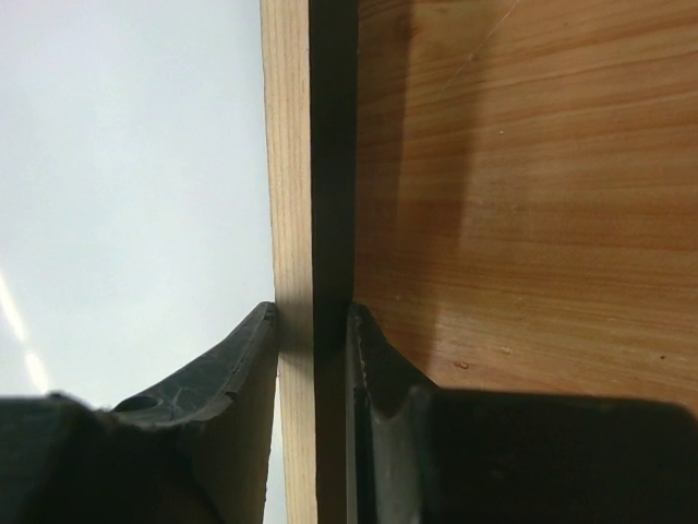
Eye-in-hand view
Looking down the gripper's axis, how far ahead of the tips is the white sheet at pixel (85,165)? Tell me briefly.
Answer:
Roughly 9.9 centimetres ahead of the tips.
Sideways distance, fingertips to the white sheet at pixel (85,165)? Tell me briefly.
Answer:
11.2 centimetres to the left.
